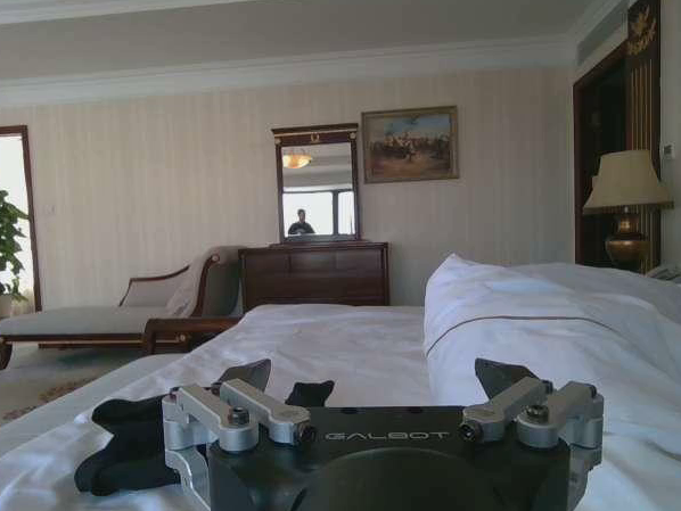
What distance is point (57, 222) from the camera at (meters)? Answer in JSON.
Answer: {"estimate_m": 4.14}
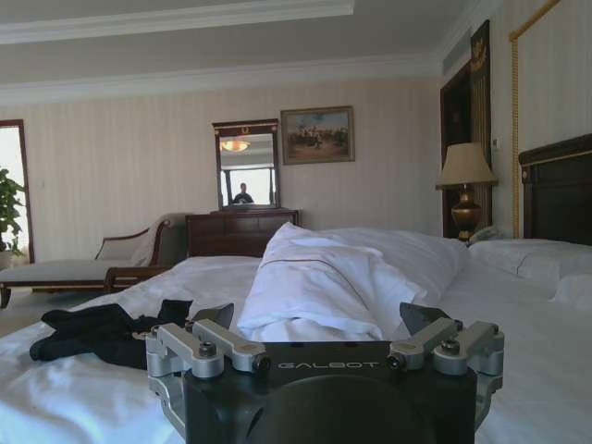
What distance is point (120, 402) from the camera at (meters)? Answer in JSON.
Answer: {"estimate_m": 0.58}
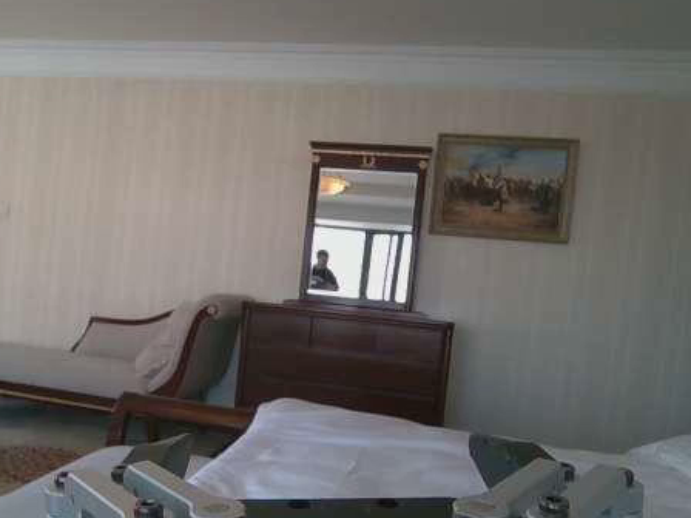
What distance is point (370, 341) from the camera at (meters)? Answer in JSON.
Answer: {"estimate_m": 3.25}
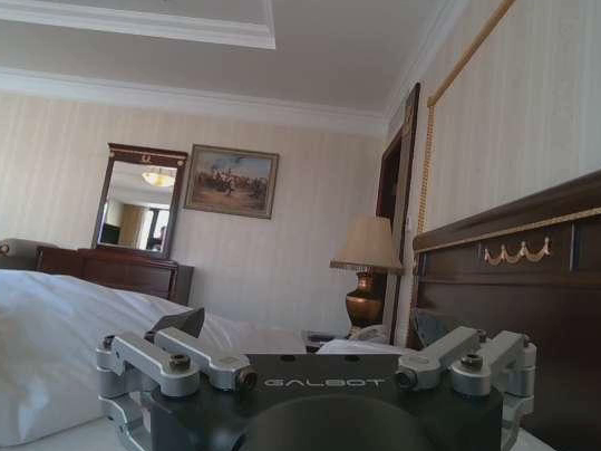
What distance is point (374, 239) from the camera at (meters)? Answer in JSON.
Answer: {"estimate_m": 2.48}
